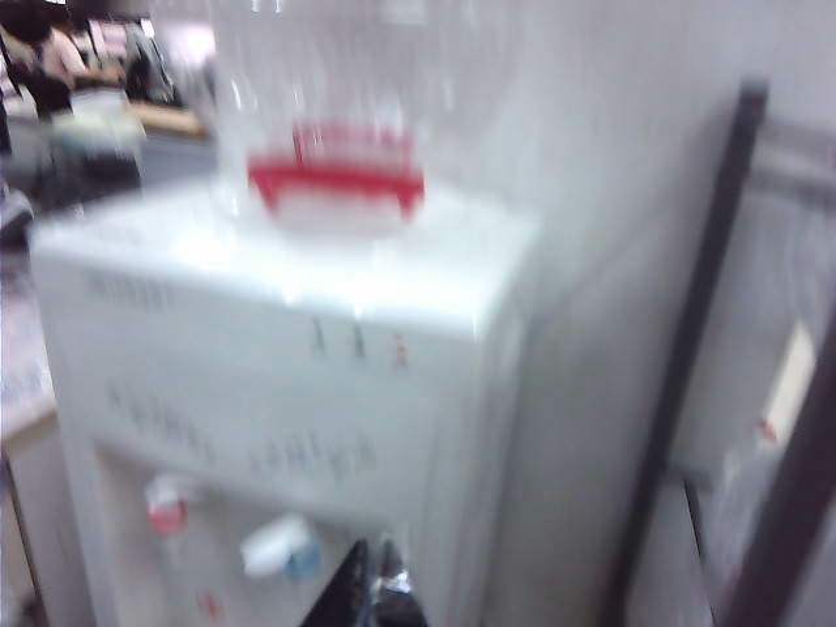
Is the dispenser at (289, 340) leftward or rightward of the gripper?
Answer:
left
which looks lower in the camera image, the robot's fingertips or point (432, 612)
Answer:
point (432, 612)
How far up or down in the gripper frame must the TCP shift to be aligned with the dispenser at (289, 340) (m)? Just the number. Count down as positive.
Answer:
0.108
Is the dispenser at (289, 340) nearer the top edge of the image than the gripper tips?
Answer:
yes
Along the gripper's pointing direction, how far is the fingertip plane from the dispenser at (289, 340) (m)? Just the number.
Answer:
0.215
